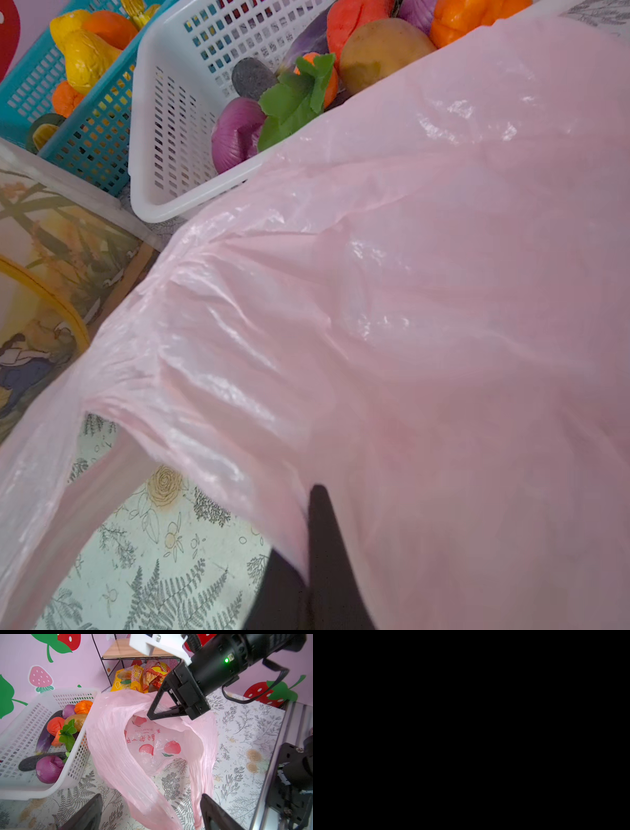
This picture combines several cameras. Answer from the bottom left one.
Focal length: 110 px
<question>sideways move needed to align with the white basket located at 25,791 in centimetres? Reply in plain English.</question>
<answer>The left/right displacement of the white basket located at 25,791 relative to the tool tip is 26.8 centimeters to the left.</answer>
<question>How far must the end effector move forward until its tips are level with the white basket located at 25,791 in centimetres? Reply in plain English.</question>
<answer>Along where the gripper points, the separation between its tips and the white basket located at 25,791 is 10.0 centimeters.</answer>
